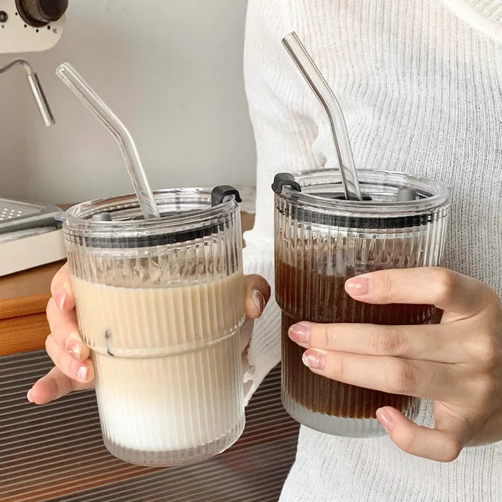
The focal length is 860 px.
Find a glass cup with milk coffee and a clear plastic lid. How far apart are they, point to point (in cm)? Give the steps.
Glass cup with milk coffee: pixel (163, 320), depth ≈ 42.8 cm
Clear plastic lid: pixel (150, 231), depth ≈ 41.1 cm
Difference across the image ≈ 4.4 cm
Depth difference = 42.8 − 41.1 = 1.7 cm
Distance = √(difference across the image² + depth difference²) = √(4.4² + 1.7²) = 4.7 cm
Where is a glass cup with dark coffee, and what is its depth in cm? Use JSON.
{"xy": [342, 256], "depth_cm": 42.9}
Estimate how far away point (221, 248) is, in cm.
43.9
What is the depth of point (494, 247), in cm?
54.3
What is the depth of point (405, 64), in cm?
54.9
